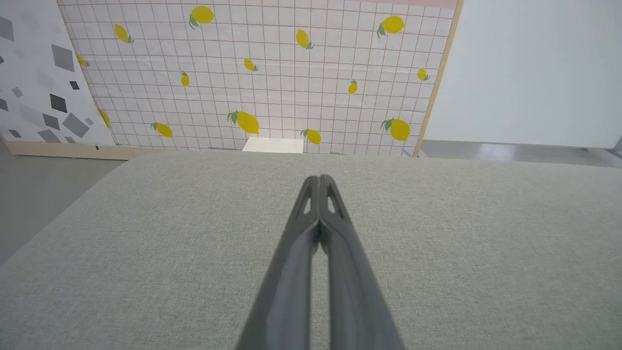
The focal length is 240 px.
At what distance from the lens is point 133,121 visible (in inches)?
37.20

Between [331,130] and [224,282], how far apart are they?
783mm

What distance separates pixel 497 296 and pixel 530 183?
0.263 m

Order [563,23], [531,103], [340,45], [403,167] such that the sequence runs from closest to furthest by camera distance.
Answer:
[403,167] < [340,45] < [563,23] < [531,103]

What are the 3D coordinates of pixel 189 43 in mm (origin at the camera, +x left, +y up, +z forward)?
(397, 410, 782)

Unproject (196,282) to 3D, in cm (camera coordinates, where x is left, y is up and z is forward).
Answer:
(10.8, -11.1, 22.6)

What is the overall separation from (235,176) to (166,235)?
0.132 metres

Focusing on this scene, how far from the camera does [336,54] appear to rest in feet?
2.616

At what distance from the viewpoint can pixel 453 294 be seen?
0.217 meters

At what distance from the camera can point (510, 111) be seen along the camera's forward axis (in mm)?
1064

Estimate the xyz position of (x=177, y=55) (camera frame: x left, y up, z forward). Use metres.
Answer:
(0.448, 0.380, 0.803)

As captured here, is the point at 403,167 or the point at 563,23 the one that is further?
the point at 563,23

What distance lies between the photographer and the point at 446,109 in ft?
3.496

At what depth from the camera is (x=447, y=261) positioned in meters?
0.248

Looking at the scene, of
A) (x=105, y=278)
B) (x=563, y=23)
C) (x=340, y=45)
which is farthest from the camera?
(x=563, y=23)

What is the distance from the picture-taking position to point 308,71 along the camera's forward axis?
829 millimetres

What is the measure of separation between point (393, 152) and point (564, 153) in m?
0.990

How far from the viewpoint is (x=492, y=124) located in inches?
43.31

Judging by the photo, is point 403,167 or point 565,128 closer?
point 403,167

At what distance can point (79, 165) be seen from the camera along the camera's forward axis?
1.030m

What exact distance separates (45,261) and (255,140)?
74.8 cm

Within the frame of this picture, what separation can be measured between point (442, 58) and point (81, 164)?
153.1 centimetres

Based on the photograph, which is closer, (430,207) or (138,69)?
(430,207)
